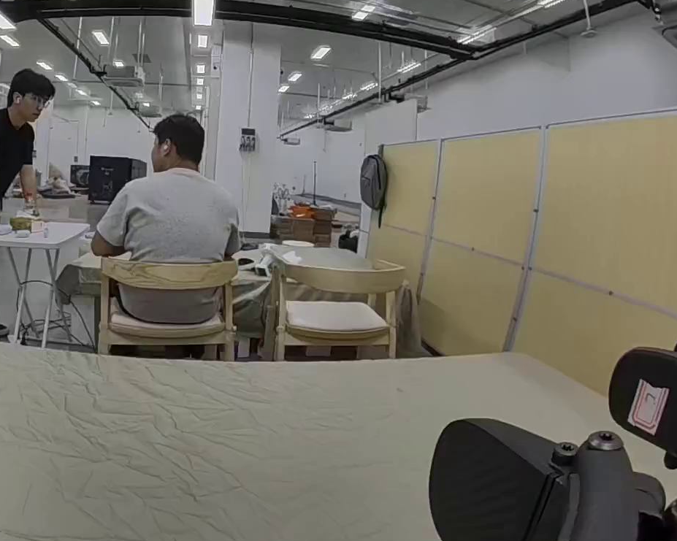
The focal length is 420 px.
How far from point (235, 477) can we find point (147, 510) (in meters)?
0.183

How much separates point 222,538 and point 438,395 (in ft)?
2.504

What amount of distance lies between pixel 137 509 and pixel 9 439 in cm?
31.9

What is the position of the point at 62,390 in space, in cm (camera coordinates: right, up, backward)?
(-63.6, -31.8, -82.6)

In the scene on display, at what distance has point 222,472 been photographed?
0.726 m

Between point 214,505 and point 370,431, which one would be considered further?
point 370,431

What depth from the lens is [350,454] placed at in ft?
2.821

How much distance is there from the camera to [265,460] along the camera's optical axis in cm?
79.3

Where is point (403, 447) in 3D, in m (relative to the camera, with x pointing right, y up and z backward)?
(0.166, -0.397, -0.908)

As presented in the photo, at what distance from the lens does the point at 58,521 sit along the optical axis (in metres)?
0.480

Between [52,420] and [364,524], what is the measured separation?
26.08 inches

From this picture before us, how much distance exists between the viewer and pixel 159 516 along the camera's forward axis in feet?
1.881

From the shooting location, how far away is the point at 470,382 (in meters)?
1.276

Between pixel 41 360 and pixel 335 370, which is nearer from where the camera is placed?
pixel 41 360

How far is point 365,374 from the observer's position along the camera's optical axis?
1265mm

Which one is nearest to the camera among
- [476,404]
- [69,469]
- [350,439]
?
[69,469]

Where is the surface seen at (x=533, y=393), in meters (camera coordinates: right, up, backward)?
(0.624, -0.382, -1.218)

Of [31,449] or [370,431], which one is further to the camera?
[370,431]

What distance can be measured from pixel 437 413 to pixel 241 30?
14.685 feet

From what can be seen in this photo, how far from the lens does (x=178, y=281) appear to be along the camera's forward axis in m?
1.239

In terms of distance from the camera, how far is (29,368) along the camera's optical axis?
870 mm

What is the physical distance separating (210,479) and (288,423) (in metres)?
0.270

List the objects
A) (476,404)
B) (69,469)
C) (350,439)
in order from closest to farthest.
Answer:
(69,469)
(350,439)
(476,404)
